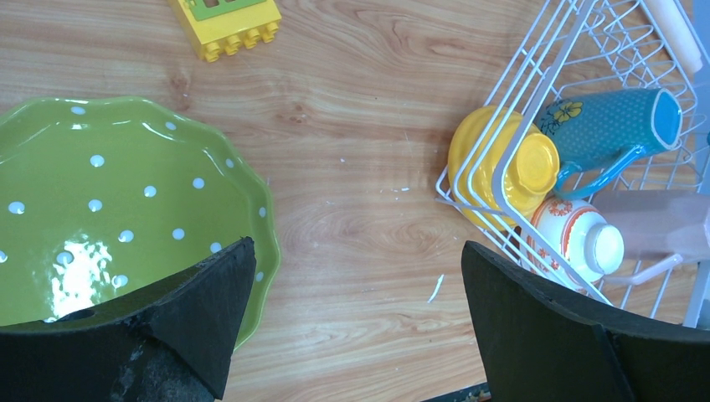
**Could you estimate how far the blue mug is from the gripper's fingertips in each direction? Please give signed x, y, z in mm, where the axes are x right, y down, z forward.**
(234, -88, 179)

